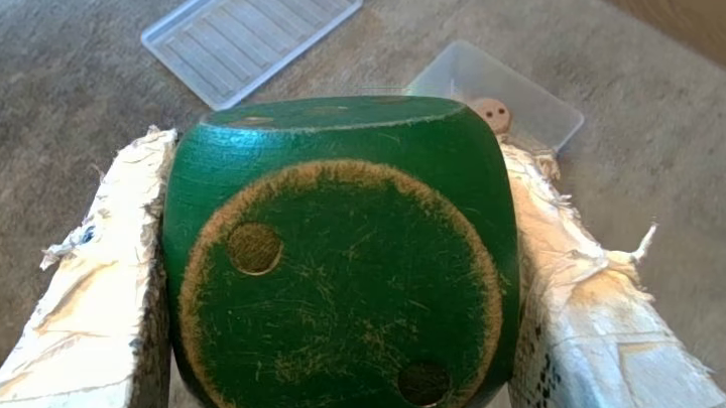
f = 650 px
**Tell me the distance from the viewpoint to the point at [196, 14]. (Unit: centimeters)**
90.7 cm

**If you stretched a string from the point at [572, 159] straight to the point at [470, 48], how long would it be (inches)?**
7.2 in

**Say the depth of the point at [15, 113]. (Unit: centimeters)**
82.2 cm

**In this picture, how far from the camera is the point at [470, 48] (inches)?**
31.6 in

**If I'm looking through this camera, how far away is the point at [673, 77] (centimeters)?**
88.6 cm

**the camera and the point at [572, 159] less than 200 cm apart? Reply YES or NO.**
YES

